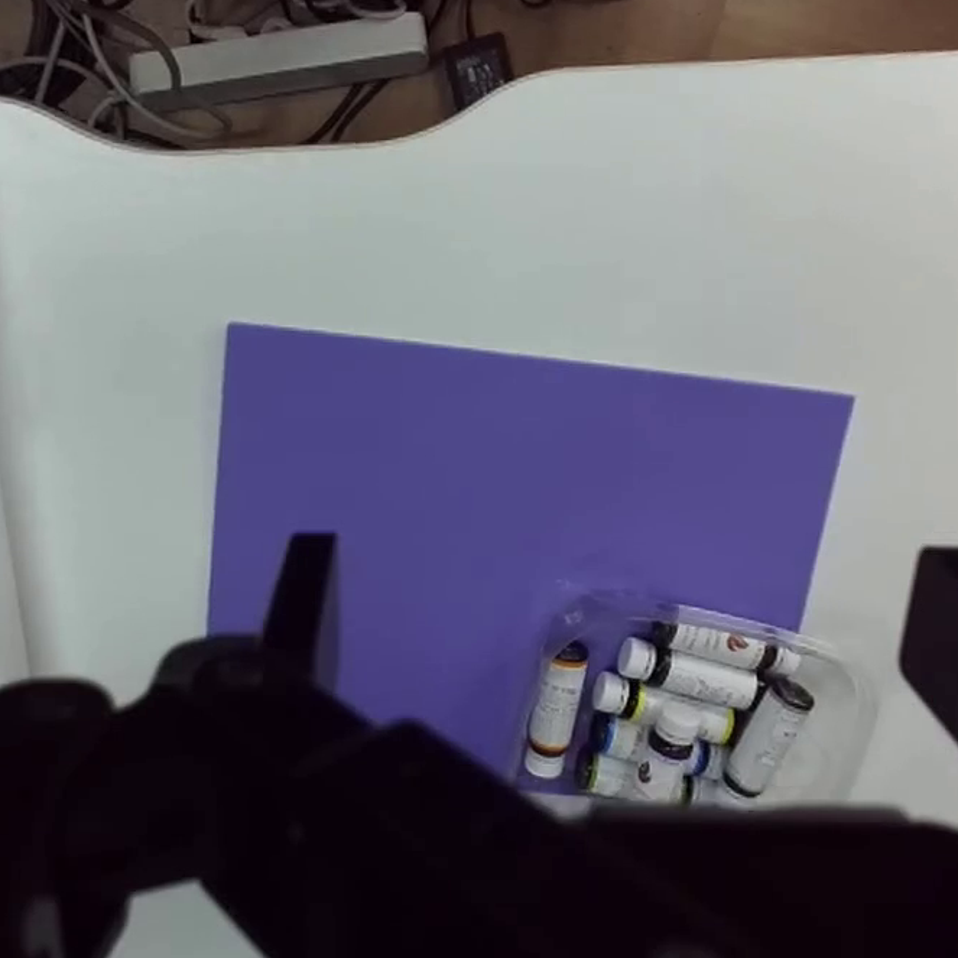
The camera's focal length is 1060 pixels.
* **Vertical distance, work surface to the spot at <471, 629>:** 0 inches
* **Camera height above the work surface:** 21 inches
